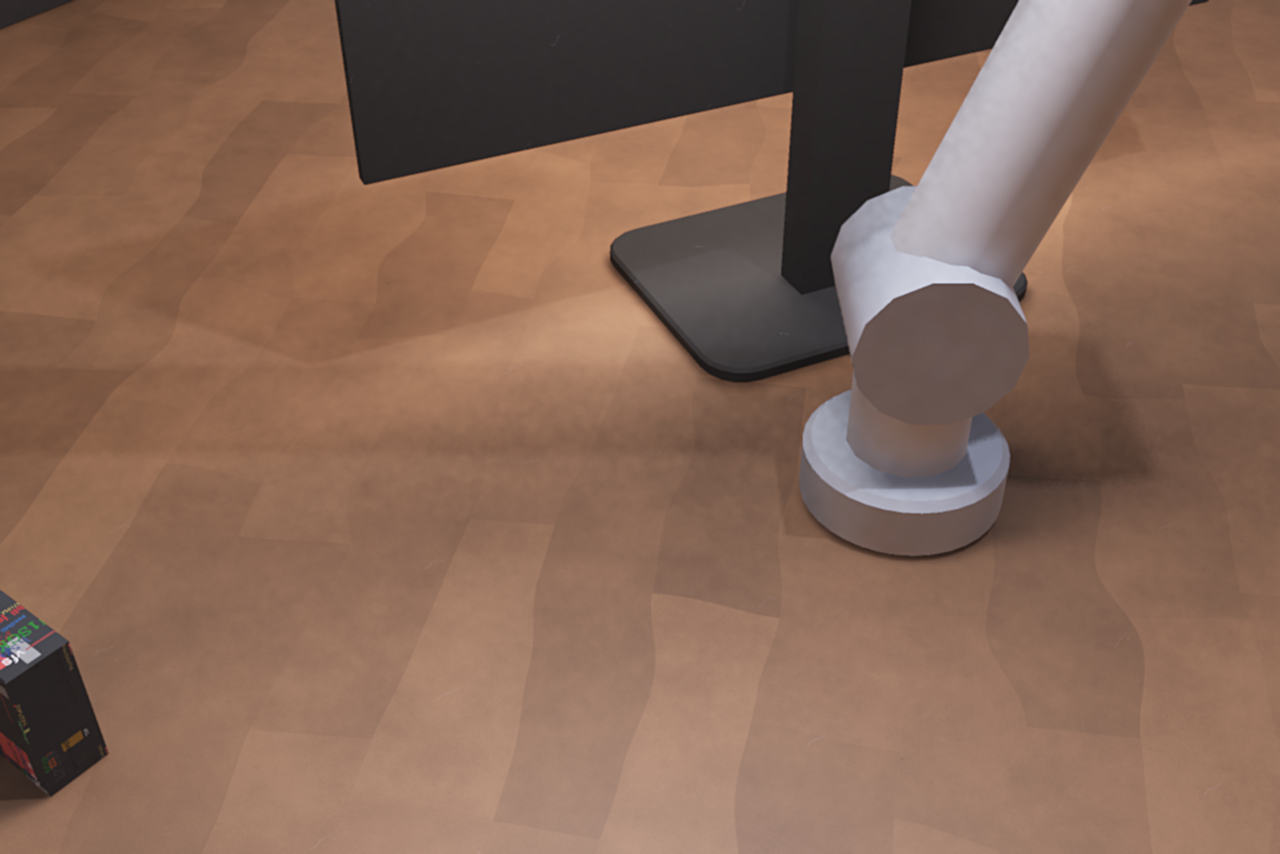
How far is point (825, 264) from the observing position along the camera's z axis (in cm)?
85.3

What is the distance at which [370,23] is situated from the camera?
67.6cm

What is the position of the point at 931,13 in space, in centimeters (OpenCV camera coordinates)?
(16.5, -23.4, 81.5)

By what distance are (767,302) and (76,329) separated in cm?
40.9

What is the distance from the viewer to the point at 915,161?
1.011 metres

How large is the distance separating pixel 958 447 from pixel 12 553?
45.9 centimetres

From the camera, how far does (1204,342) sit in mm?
835

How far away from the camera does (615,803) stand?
0.582m

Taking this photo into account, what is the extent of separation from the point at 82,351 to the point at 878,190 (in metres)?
0.471

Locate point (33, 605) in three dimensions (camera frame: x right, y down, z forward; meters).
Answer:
(-0.283, 0.083, 0.671)

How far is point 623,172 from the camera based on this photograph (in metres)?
1.001

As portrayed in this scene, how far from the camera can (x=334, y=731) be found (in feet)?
2.006

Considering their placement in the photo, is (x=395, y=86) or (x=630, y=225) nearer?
(x=395, y=86)

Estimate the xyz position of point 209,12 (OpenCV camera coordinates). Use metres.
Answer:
(-0.367, -0.353, 1.228)

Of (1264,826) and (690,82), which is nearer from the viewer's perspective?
(1264,826)

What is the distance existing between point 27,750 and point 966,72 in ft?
2.787

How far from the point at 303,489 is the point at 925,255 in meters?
0.334

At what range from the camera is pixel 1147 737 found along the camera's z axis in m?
0.607

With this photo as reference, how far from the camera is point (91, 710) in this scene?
58.4 centimetres

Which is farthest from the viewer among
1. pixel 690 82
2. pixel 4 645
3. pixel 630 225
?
pixel 630 225

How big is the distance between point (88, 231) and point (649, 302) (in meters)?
0.378

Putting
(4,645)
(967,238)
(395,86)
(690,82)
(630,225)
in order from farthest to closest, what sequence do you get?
(630,225) → (690,82) → (395,86) → (967,238) → (4,645)
